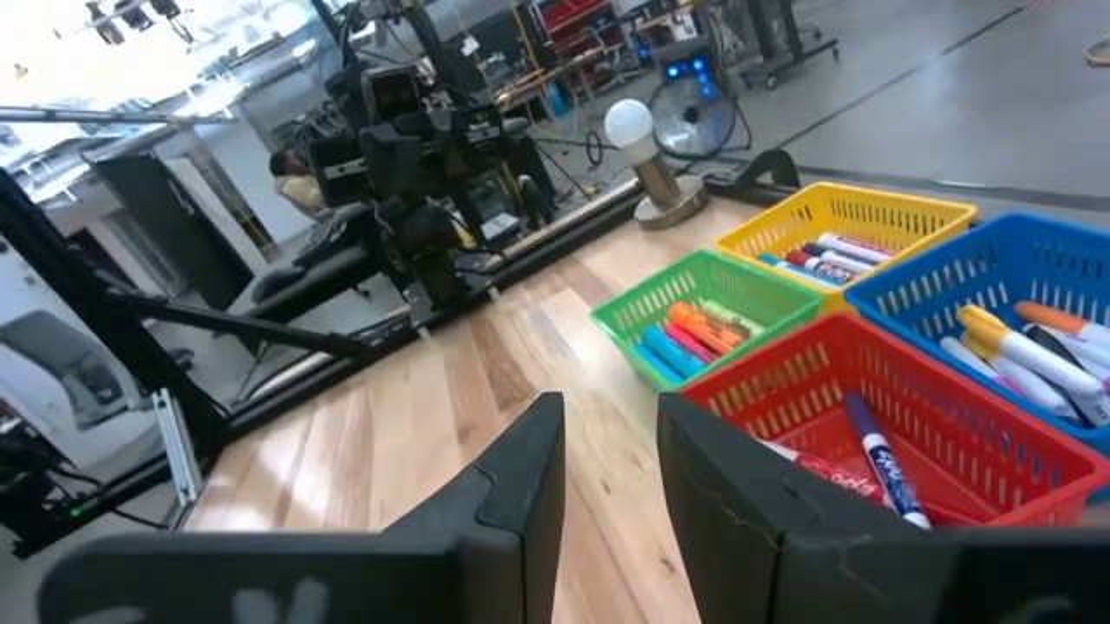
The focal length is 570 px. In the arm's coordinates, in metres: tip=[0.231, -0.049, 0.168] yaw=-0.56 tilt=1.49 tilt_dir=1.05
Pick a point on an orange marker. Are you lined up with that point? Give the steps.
Orange marker: at (718, 337)
Going straight down, the gripper lands: below the image
Offset right in the image ≈ 0.048 m
Offset up in the image ≈ 0.259 m
Image right, in the arm's axes = (cos(yaw), sin(yaw)) = (cos(-0.56), sin(-0.56)) = (0.847, -0.531)
Image up, in the arm's axes = (-sin(yaw), cos(yaw)) = (0.531, 0.847)
Move = offset right × image right + offset up × image up = 0.048 × (0.847, -0.531) + 0.259 × (0.531, 0.847) = (0.178, 0.194) m
Goal = tip + move = (0.231, -0.049) + (0.178, 0.194) = (0.409, 0.145) m
Length of the move = √(0.178² + 0.194²) = 0.263 m
Lined up (within 0.02 m)? 0.263 ≥ 0.02, so no
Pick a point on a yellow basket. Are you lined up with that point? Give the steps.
Yellow basket: at (904, 222)
Going straight down, the gripper lands: below the image
Offset right in the image ≈ 0.201 m
Offset up in the image ≈ 0.301 m
Image right, in the arm's axes = (cos(yaw), sin(yaw)) = (cos(-0.56), sin(-0.56)) = (0.847, -0.531)
Image up, in the arm's axes = (-sin(yaw), cos(yaw)) = (0.531, 0.847)
Move = offset right × image right + offset up × image up = 0.201 × (0.847, -0.531) + 0.301 × (0.531, 0.847) = (0.330, 0.148) m
Goal = tip + move = (0.231, -0.049) + (0.330, 0.148) = (0.561, 0.099) m
Length of the move = √(0.330² + 0.148²) = 0.362 m
Lined up (within 0.02 m)? 0.362 ≥ 0.02, so no
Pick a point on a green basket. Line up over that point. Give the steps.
Green basket: at (706, 276)
Going straight down, the gripper lands: below the image
Offset right in the image ≈ 0.062 m
Offset up in the image ≈ 0.345 m
Image right, in the arm's axes = (cos(yaw), sin(yaw)) = (cos(-0.56), sin(-0.56)) = (0.847, -0.531)
Image up, in the arm's axes = (-sin(yaw), cos(yaw)) = (0.531, 0.847)
Move = offset right × image right + offset up × image up = 0.062 × (0.847, -0.531) + 0.345 × (0.531, 0.847) = (0.236, 0.259) m
Goal = tip + move = (0.231, -0.049) + (0.236, 0.259) = (0.467, 0.210) m
Length of the move = √(0.236² + 0.259²) = 0.350 m
Lined up before the move (within 0.02 m)? 0.350 ≥ 0.02, so no
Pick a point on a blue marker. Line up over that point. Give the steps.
Blue marker: at (876, 448)
Going straight down, the gripper lands: below the image
Offset right in the image ≈ 0.093 m
Offset up in the image ≈ 0.133 m
Image right, in the arm's axes = (cos(yaw), sin(yaw)) = (cos(-0.56), sin(-0.56)) = (0.847, -0.531)
Image up, in the arm's axes = (-sin(yaw), cos(yaw)) = (0.531, 0.847)
Move = offset right × image right + offset up × image up = 0.093 × (0.847, -0.531) + 0.133 × (0.531, 0.847) = (0.149, 0.063) m
Goal = tip + move = (0.231, -0.049) + (0.149, 0.063) = (0.380, 0.014) m
Length of the move = √(0.149² + 0.063²) = 0.162 m
Lined up before the move (within 0.02 m)? 0.162 ≥ 0.02, so no
